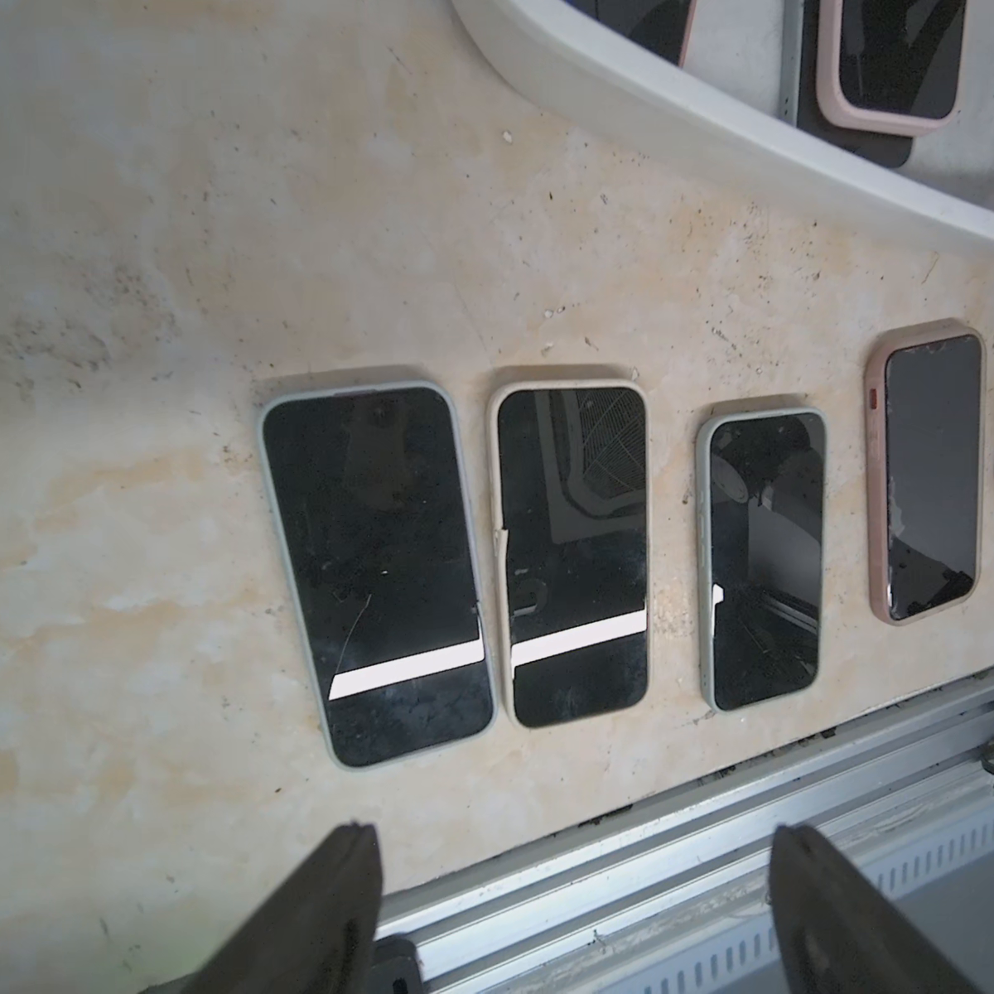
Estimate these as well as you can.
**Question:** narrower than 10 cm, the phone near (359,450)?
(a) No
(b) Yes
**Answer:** (b) Yes

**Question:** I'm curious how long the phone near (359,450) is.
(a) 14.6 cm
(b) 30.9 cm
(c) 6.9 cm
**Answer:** (a) 14.6 cm

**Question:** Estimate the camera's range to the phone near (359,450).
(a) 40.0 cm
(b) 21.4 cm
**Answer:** (b) 21.4 cm

